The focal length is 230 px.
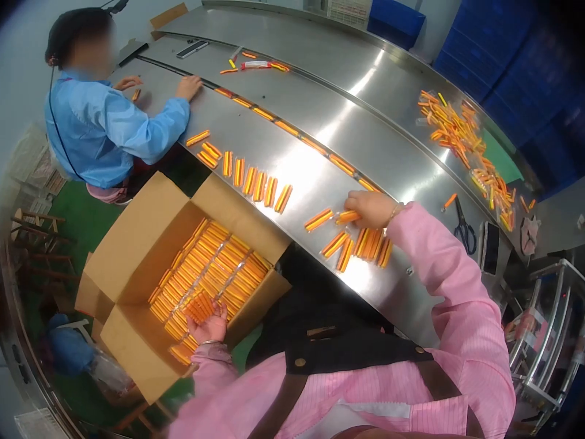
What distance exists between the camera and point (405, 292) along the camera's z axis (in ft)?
1.665

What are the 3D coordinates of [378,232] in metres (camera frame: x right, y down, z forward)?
(0.209, 0.031, 0.519)

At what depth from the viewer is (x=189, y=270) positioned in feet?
2.321

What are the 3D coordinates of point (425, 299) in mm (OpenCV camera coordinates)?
(358, 204, 495)

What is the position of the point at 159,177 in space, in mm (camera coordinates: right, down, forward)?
(-403, -135, 590)

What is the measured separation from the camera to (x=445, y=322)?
28.8 centimetres

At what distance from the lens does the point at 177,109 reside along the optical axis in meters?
0.585

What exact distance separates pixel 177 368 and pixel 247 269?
39.2 cm

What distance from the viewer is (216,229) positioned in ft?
2.450

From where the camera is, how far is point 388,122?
2.078 ft

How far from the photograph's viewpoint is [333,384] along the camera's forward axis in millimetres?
229

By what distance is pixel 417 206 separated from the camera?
38.2 centimetres

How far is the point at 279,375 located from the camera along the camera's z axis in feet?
0.797
